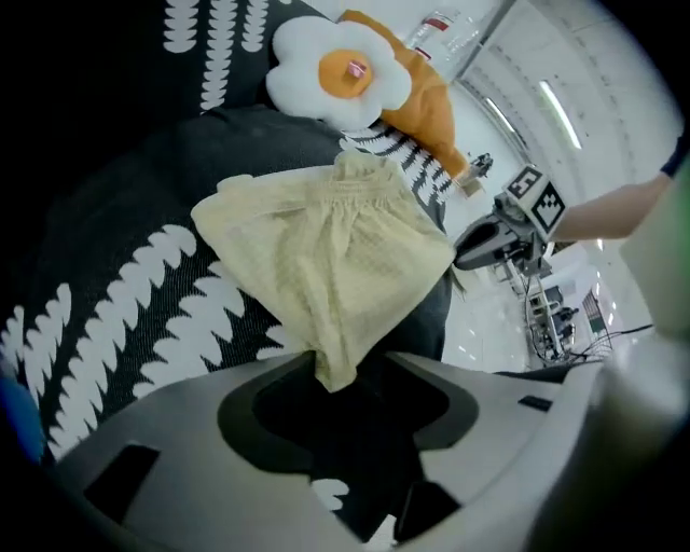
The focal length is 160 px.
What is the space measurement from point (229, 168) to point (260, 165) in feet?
0.12

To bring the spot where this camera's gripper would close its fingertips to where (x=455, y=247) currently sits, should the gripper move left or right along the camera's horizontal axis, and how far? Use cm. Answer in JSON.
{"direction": "right", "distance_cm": 17.2}

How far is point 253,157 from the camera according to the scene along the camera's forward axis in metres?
0.16

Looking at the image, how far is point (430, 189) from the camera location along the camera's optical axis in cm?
44.6

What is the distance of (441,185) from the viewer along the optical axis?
1.787 feet

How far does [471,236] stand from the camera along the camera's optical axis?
9.32 inches

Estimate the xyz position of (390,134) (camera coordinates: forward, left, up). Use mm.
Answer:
(488, -166, 529)

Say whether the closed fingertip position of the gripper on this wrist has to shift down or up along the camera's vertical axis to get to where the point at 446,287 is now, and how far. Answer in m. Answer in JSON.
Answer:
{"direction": "up", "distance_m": 0.029}

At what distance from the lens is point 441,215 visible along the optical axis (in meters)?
0.42

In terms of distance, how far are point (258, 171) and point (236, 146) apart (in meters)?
0.07

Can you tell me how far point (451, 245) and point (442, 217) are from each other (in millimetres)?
256

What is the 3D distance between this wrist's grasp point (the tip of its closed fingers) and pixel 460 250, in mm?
235

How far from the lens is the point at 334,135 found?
0.26 m

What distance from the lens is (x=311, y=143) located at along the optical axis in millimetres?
225

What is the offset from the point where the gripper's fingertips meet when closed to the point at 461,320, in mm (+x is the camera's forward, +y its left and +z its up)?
(980, -890, -305)

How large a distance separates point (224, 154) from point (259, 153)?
0.04 m

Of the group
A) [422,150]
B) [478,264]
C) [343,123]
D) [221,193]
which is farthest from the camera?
[422,150]

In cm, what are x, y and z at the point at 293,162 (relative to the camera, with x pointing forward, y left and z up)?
(18.9, 7.1, 15.2)

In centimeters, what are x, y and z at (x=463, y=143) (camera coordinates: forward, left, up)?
(372.6, -376.2, 423.9)

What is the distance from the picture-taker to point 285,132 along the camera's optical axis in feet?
0.70

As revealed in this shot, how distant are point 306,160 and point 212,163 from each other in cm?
12.4

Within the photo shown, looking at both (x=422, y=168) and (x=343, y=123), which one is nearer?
(x=343, y=123)

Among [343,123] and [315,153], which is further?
[343,123]

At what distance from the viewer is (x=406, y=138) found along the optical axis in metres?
0.53

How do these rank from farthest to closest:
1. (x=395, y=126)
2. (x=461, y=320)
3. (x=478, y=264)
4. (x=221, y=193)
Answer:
(x=461, y=320) > (x=395, y=126) > (x=478, y=264) > (x=221, y=193)

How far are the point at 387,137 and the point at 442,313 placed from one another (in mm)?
577
